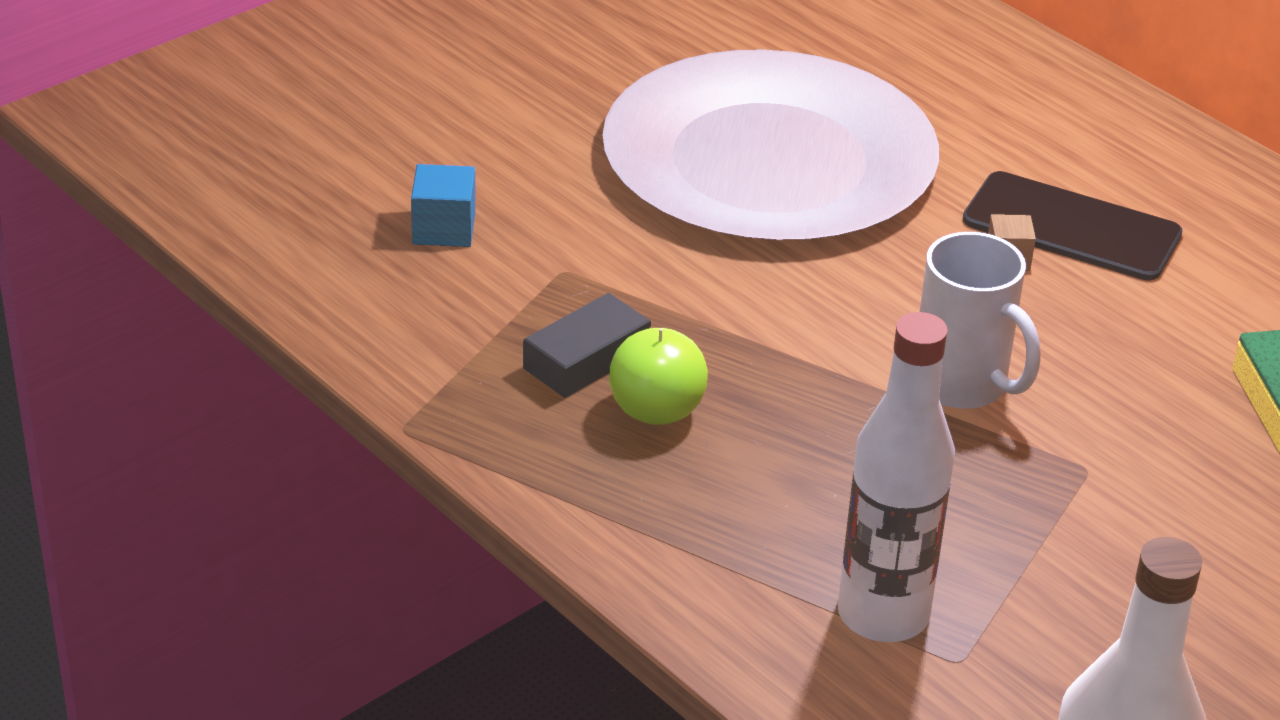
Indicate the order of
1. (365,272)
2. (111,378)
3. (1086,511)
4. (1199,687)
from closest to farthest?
(1199,687)
(1086,511)
(365,272)
(111,378)

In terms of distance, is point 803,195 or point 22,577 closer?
point 803,195

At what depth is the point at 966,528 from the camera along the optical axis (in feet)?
5.559

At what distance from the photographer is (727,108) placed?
2074mm

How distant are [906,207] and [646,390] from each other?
0.328 meters

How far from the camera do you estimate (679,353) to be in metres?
1.733

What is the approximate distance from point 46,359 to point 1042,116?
34.86 inches

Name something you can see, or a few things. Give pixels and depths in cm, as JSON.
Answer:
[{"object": "mug", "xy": [979, 317], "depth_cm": 174.1}, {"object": "block", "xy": [581, 344], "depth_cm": 178.6}]

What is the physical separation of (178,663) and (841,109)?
0.940 metres

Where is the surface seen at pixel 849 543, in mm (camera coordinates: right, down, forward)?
(131, 115, 1584)

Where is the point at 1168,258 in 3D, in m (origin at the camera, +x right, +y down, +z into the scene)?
(0.404, -0.078, 1.933)

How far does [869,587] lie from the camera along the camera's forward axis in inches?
62.37

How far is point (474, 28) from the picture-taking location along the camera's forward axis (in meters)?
2.164

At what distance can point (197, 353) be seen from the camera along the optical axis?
234.3 cm

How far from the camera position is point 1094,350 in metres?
1.850

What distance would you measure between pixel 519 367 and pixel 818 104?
416 millimetres

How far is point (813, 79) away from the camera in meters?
2.096

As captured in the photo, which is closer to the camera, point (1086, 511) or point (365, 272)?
point (1086, 511)
